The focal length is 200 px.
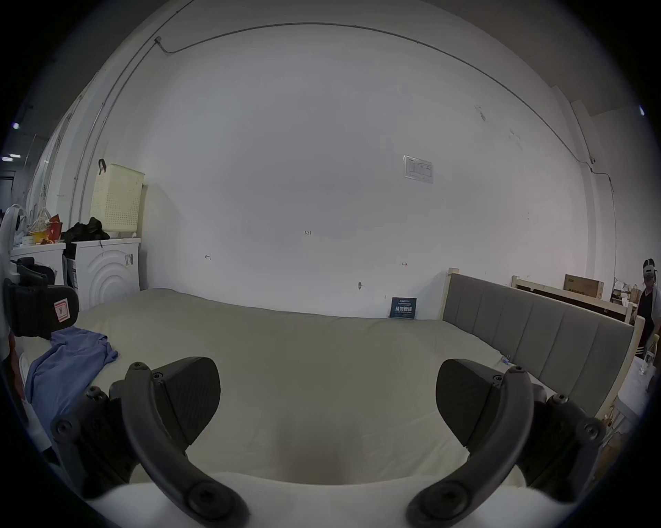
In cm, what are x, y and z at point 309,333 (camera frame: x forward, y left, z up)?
(83.0, 9.4, -30.6)

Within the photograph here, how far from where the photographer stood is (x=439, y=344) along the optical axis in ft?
2.437

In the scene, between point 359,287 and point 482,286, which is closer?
point 482,286

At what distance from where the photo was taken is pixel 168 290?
102.6 centimetres

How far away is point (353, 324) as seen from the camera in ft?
3.222

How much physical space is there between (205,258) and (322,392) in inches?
42.29

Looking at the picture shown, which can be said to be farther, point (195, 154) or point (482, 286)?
point (195, 154)

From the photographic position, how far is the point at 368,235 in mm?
1133

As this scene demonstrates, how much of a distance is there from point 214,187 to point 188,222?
0.980ft

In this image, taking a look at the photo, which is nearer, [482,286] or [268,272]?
[482,286]

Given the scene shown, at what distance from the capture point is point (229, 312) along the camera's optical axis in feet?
3.039

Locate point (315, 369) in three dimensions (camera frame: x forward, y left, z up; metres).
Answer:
(0.565, 0.049, -0.336)

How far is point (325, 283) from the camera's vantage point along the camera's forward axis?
1143mm

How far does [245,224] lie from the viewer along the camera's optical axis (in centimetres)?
108.8

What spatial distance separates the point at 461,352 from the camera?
2.116ft

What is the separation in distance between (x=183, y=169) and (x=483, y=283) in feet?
6.529

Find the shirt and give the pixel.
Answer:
[67, 361]

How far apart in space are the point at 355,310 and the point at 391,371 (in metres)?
0.602
